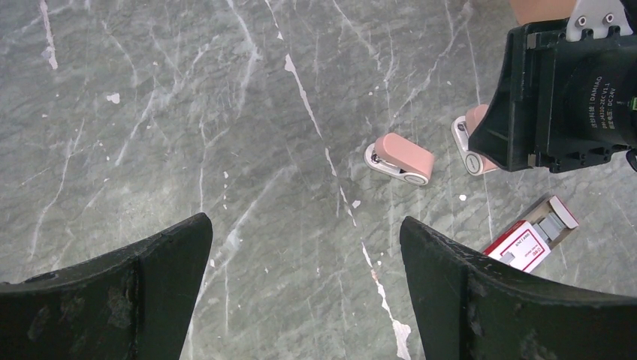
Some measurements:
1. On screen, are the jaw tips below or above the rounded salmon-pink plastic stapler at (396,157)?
below
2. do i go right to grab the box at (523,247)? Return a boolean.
true
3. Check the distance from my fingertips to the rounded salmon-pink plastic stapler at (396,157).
approximately 16 centimetres
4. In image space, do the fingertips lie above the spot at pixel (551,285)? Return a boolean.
true
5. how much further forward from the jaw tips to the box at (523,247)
approximately 7 centimetres
